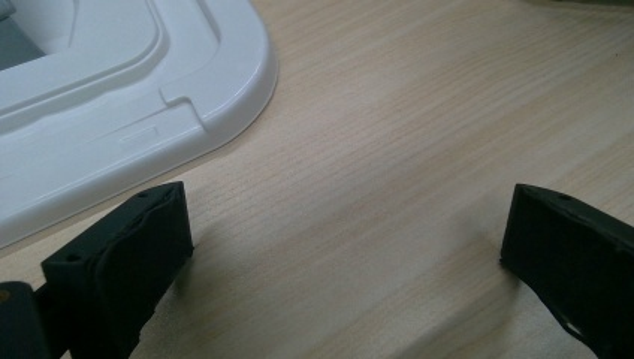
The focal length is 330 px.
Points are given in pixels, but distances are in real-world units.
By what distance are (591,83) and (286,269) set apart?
5.73 inches

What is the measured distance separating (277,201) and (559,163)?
0.344ft

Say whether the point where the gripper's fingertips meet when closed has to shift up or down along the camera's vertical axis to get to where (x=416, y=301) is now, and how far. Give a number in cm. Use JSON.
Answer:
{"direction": "down", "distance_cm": 3.0}

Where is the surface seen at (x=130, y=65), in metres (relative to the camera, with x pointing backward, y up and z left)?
(-0.123, 0.044, 0.071)

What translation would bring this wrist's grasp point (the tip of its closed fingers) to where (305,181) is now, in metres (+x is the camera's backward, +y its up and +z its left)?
(-0.002, 0.007, 0.014)

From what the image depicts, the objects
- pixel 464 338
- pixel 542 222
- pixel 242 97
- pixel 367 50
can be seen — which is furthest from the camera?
pixel 367 50

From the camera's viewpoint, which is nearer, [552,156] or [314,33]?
[552,156]

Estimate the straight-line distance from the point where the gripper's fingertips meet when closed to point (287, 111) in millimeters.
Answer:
43

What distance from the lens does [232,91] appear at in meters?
0.12

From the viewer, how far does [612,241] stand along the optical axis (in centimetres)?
6.1

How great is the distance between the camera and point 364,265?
10.4 centimetres

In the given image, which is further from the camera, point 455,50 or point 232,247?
point 455,50

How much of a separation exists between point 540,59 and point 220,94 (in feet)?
0.45

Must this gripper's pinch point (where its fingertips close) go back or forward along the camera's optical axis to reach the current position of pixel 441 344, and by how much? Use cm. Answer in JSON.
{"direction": "back", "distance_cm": 1.8}

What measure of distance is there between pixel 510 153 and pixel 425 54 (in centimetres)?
5.5

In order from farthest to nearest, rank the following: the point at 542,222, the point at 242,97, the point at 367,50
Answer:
1. the point at 367,50
2. the point at 242,97
3. the point at 542,222

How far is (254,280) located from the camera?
0.335 ft

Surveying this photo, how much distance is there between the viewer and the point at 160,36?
5.08 inches

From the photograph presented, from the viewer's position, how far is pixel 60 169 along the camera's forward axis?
0.348ft

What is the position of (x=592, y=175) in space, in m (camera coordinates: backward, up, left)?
(-0.117, 0.001, -0.101)

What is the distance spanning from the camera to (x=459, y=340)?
3.78 inches

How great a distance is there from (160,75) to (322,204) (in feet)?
0.26

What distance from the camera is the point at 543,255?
7.6 cm

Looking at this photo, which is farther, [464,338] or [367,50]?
[367,50]

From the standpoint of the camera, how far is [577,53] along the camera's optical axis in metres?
0.14

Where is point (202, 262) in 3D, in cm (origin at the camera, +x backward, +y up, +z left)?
(-10.4, -2.7, 3.7)
